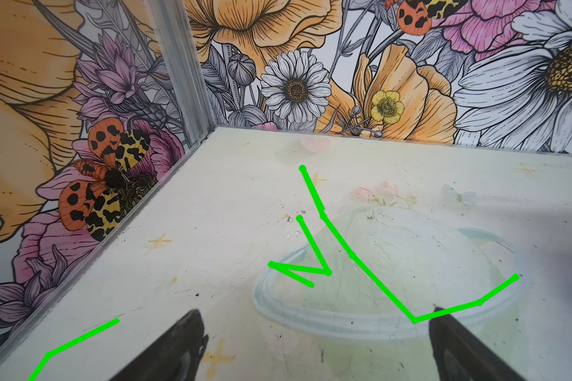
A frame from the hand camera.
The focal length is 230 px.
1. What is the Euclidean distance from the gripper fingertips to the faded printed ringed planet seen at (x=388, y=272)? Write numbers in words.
Fifteen centimetres.
